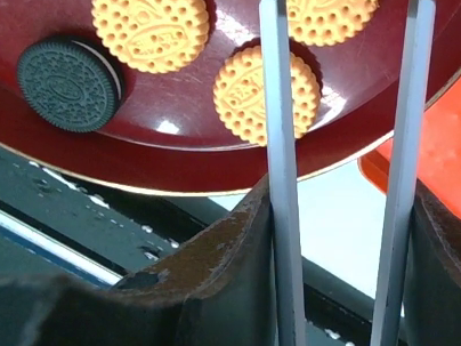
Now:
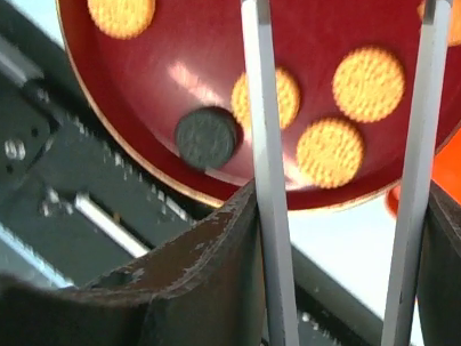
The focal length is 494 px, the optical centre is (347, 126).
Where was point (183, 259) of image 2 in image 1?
on the gripper
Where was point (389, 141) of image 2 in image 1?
[360, 72]
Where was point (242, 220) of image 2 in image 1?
on the gripper
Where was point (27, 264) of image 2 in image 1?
out of view
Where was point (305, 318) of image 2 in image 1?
hidden
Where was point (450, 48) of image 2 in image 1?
out of view
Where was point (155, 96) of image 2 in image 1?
out of view
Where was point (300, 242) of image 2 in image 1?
hidden
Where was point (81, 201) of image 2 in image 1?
out of view
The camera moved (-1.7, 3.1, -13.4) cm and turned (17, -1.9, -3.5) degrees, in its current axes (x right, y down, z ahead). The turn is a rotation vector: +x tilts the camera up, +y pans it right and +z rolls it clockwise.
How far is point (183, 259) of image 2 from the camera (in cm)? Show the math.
Match in image 1: it moves with the camera, so can't triangulate
Estimated depth ≈ 8.3 cm
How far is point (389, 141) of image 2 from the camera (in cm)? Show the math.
Match in image 1: (360, 72)
Lens distortion: small
With the camera's turn undone = (360, 72) rotated by (-17, 1.9, 3.5) degrees = (376, 221)
Shift in y = 221 − 141 = 80 px
Pixels from centre = 221 − 126 = 95 px
Depth = (focal length × move down − pixels from centre × move ahead) / shift = (494 × 3.1 − 95 × (-13.4)) / 80 = (1531.4 − (-1273)) / 80 = 2804.4 / 80 = 35.1 cm
